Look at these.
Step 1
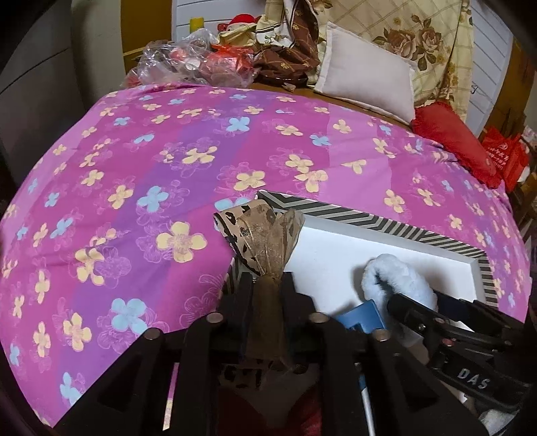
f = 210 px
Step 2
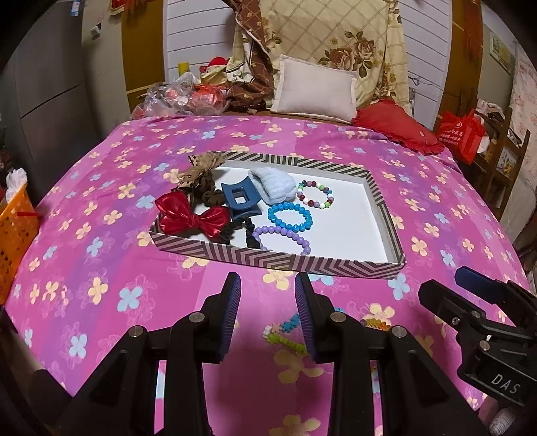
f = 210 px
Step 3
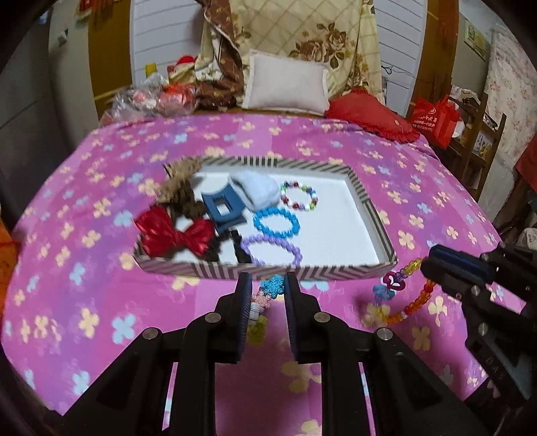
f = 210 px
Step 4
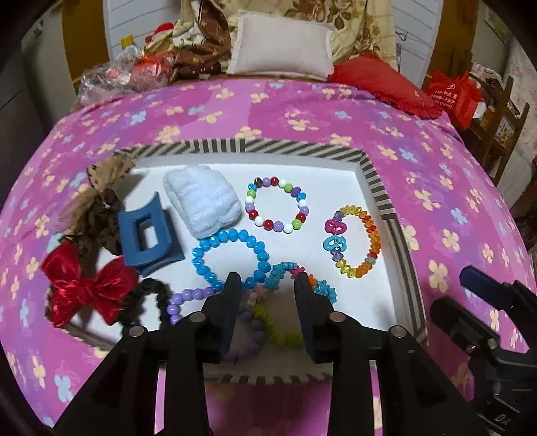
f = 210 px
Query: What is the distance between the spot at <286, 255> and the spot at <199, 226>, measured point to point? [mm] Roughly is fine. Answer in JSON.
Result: {"value_mm": 81}
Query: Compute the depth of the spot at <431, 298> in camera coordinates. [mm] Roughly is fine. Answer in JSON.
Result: {"value_mm": 159}
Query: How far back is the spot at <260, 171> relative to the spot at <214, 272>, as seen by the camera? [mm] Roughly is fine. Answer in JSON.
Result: {"value_mm": 70}
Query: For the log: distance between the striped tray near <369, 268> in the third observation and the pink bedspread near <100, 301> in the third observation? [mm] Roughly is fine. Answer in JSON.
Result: {"value_mm": 347}
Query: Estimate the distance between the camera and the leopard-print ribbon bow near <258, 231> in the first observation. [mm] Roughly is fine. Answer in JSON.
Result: {"value_mm": 141}
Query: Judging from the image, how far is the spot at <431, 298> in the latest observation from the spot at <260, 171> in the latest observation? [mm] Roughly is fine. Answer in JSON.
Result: {"value_mm": 245}
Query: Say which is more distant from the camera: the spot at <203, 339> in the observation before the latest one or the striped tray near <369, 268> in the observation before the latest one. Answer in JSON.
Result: {"value": "striped tray near <369, 268> in the observation before the latest one"}
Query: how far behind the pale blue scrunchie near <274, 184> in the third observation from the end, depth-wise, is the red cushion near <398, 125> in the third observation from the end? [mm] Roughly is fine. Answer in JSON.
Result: {"value_mm": 328}
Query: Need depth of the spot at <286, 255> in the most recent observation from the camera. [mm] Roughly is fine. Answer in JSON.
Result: {"value_mm": 182}
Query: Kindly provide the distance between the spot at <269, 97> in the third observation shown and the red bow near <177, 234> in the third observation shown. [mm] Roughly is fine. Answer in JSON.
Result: {"value_mm": 810}
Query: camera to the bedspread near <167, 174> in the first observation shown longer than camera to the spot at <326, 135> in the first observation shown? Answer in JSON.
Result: {"value": false}
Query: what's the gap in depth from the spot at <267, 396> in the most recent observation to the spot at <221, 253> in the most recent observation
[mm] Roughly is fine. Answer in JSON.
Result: {"value_mm": 65}
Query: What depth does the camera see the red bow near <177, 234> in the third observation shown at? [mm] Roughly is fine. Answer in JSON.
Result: {"value_mm": 241}
